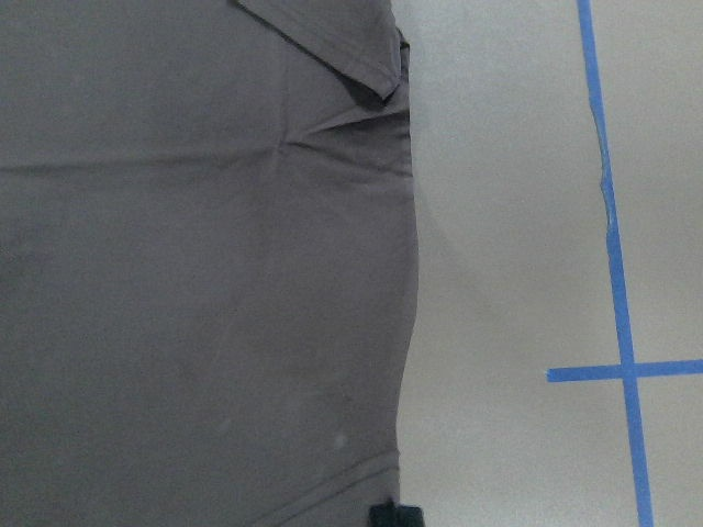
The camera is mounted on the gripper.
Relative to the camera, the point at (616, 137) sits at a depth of three hundred ninety-five millimetres.
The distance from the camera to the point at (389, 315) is three hundred seventy-eight millimetres.
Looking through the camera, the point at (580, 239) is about three hundred eighty-five millimetres away.
